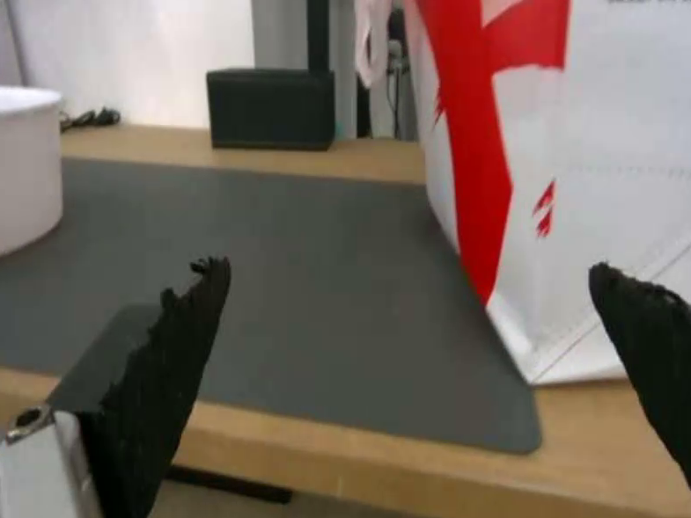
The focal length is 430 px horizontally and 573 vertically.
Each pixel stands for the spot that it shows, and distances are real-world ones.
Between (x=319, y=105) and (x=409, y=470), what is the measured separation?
0.578 m

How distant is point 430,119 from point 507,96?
0.259ft

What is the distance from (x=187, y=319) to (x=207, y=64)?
2.893ft

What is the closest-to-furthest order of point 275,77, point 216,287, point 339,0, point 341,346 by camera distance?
point 216,287
point 341,346
point 275,77
point 339,0

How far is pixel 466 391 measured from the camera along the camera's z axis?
0.245 metres

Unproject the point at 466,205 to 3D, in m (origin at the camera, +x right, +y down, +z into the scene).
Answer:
(0.077, -0.025, 0.269)

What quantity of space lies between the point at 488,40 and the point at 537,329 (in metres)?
0.121

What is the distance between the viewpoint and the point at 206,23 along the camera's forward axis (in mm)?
870

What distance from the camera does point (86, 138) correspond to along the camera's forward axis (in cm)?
82.6

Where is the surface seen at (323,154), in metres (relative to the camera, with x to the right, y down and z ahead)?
(-0.034, -0.127, 0.714)

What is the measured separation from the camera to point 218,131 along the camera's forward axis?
74.8 cm

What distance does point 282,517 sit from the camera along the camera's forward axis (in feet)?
3.962

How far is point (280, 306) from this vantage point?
0.327 meters

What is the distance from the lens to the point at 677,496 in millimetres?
186

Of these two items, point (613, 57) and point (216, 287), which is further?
point (613, 57)

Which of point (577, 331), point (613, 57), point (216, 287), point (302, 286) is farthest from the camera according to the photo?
point (302, 286)

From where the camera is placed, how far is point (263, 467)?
234mm

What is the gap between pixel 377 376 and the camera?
25.8cm

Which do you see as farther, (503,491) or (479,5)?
(479,5)

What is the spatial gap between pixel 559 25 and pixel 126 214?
1.489 feet

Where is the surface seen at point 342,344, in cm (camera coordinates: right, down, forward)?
(-0.1, 4.3, 28.7)

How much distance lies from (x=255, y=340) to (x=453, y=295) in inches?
6.02

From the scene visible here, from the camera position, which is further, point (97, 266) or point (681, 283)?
point (97, 266)
